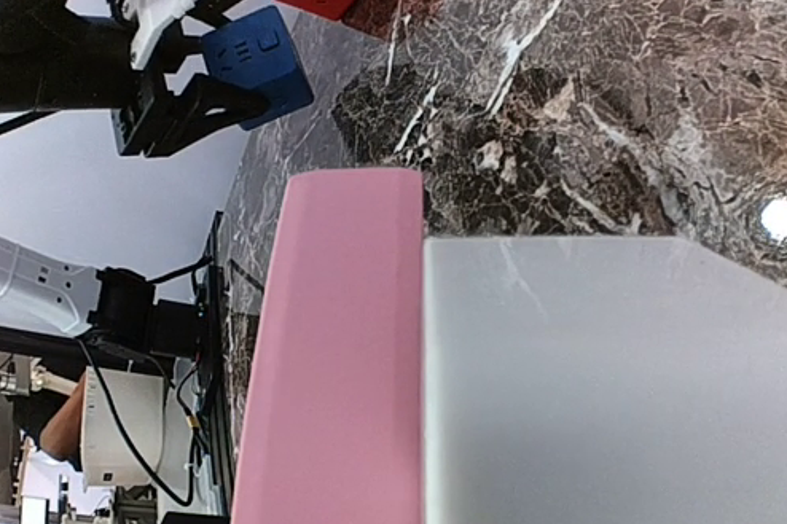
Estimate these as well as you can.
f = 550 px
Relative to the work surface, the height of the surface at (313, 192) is 7.3 centimetres.
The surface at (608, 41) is 0.0 centimetres above the work surface.
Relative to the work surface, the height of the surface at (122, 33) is 14.8 centimetres.
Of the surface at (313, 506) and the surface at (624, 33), the surface at (624, 33) is lower.
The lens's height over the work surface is 10.7 centimetres.
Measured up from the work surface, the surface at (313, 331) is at 7.4 centimetres.
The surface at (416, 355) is 6.0 centimetres above the work surface.
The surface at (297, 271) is 7.6 centimetres above the work surface.
